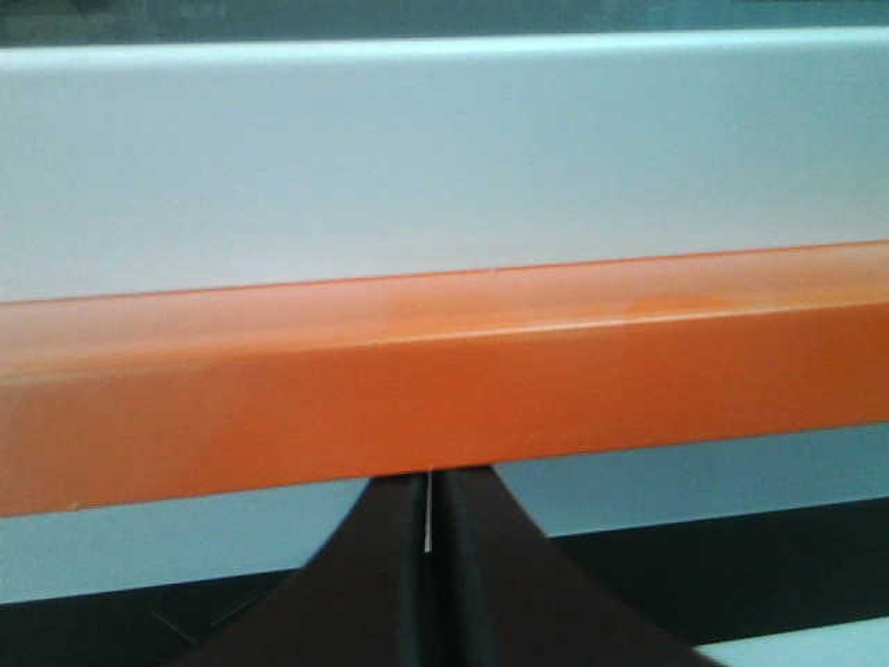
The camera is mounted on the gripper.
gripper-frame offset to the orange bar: left: 3.8 cm, up: 2.8 cm, back: 2.1 cm
